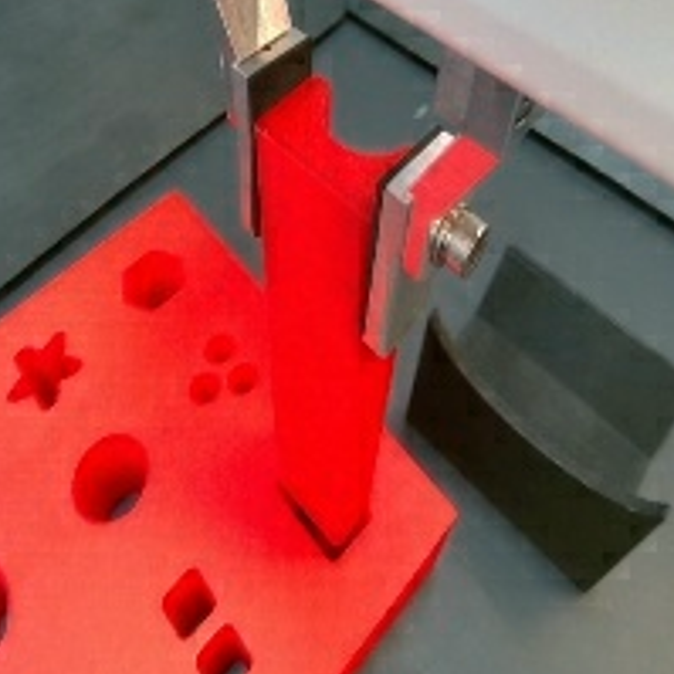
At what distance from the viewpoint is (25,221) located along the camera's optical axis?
0.357m

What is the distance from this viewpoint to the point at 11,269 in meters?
0.351

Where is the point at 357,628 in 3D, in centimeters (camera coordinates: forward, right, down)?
(21.9, 0.8, 9.1)

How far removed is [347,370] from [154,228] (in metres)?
0.208

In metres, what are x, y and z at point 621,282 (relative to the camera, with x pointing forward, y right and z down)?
(0.384, 0.197, -0.028)

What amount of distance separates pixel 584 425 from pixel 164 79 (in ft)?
1.162

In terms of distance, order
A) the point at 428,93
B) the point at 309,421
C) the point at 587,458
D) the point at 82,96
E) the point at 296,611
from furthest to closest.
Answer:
the point at 428,93, the point at 82,96, the point at 587,458, the point at 296,611, the point at 309,421

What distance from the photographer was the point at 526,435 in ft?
0.850

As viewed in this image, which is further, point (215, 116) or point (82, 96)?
point (215, 116)

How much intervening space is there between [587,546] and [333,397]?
167 mm

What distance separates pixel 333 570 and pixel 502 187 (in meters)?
0.285

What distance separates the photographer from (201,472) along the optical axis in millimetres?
247

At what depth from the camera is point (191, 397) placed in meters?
0.267

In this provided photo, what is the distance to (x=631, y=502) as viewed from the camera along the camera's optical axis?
235mm

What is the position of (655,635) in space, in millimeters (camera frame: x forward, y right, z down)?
(274, 160, 113)

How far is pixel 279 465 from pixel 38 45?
11.74 inches

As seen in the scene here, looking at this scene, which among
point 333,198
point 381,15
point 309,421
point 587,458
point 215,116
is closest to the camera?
point 333,198

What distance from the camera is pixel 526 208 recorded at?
41.5 centimetres

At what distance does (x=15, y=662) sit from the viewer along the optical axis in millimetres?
203

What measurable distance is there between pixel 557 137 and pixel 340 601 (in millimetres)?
348

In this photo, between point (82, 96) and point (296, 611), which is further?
point (82, 96)

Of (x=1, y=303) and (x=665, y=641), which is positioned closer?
(x=665, y=641)

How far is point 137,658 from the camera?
207 mm
